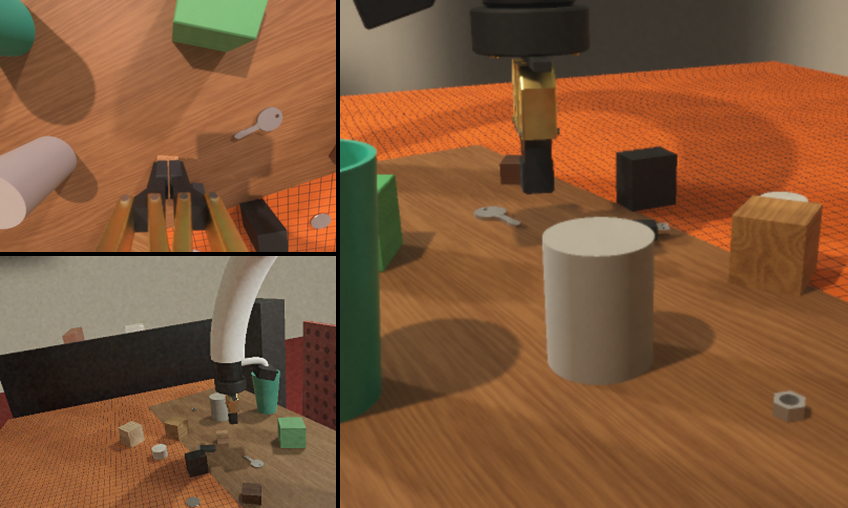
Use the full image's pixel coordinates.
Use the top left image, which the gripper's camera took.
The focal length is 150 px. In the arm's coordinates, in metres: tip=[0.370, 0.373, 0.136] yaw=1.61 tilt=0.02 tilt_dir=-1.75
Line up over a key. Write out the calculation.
Key: at (263, 121)
Spot straight below the gripper: (168, 144)
Gap right in the image ≈ 0.094 m
Gap up in the image ≈ 0.023 m
Image right, in the arm's axes = (cos(yaw), sin(yaw)) = (cos(1.61), sin(1.61)) = (-0.039, 0.999)
Image up, in the arm's axes = (-sin(yaw), cos(yaw)) = (-0.999, -0.039)
Move = gap right × image right + gap up × image up = 0.094 × (-0.039, 0.999) + 0.023 × (-0.999, -0.039) = (-0.027, 0.093) m
Goal = tip + move = (0.370, 0.373) + (-0.027, 0.093) = (0.343, 0.466) m
Distance to move = √((-0.027)² + 0.093²) = 0.097 m
Lined up before the move (within 0.02 m)? 0.097 ≥ 0.02, so no
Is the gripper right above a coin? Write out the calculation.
Coin: at (320, 220)
Spot straight below the gripper: (168, 144)
Gap right in the image ≈ 0.187 m
Gap up in the image ≈ -0.107 m
Image right, in the arm's axes = (cos(yaw), sin(yaw)) = (cos(1.61), sin(1.61)) = (-0.039, 0.999)
Image up, in the arm's axes = (-sin(yaw), cos(yaw)) = (-0.999, -0.039)
Move = gap right × image right + gap up × image up = 0.187 × (-0.039, 0.999) + (-0.107) × (-0.999, -0.039) = (0.100, 0.191) m
Goal = tip + move = (0.370, 0.373) + (0.100, 0.191) = (0.470, 0.564) m
Distance to move = √(0.100² + 0.191²) = 0.216 m
Lined up (within 0.02 m)? 0.216 ≥ 0.02, so no
